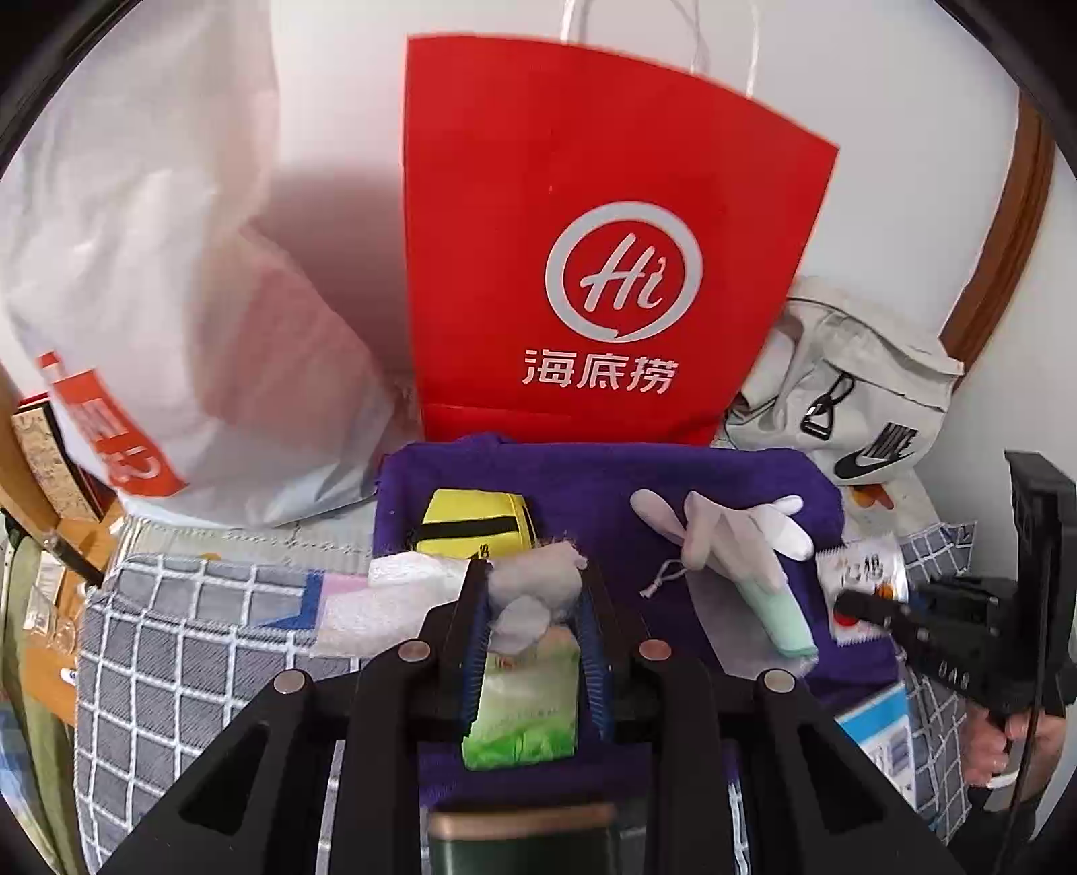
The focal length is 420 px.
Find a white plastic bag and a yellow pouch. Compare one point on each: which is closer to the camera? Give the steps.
White plastic bag: pixel (219, 393), depth ≈ 13.3 cm
Yellow pouch: pixel (465, 523), depth ≈ 23.0 cm
Comparison: 13.3 < 23.0
Closer to the camera: white plastic bag
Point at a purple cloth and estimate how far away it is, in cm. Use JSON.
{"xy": [577, 487], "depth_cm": 27.8}
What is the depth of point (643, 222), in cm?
17.1
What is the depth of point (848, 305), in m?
0.23
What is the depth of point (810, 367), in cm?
27.3
